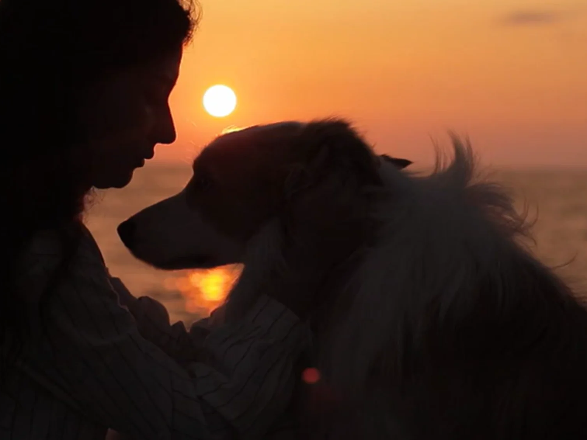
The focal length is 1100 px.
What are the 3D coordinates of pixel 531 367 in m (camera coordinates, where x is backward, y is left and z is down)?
(-2.74, -0.59, 0.37)

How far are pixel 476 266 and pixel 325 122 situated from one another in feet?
2.08

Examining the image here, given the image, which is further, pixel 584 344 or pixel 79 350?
pixel 584 344

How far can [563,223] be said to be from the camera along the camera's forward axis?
2791 centimetres

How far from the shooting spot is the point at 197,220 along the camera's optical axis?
3.55m

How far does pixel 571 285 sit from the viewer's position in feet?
9.94

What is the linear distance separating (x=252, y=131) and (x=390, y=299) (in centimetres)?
77

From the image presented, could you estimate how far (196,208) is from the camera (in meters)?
3.56

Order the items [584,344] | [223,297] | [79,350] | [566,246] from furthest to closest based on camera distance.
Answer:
[566,246] → [223,297] → [584,344] → [79,350]

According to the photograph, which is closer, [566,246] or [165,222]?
[165,222]

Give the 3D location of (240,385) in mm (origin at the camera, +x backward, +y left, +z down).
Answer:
(-2406, 117, 362)

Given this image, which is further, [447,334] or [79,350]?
[447,334]

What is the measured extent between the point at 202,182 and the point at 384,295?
88 centimetres

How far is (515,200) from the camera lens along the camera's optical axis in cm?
312

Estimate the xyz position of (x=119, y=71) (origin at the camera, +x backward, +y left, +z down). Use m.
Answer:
(-2.35, 0.37, -0.32)

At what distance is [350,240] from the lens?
3.01 m

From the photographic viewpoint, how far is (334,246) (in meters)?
2.99

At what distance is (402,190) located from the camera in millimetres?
3012

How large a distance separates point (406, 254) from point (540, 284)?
0.36 meters

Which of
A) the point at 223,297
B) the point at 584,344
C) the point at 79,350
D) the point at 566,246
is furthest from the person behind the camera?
the point at 566,246

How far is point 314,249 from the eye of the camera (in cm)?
296

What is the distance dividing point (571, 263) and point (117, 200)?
37278 millimetres

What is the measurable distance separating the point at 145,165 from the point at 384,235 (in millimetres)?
674
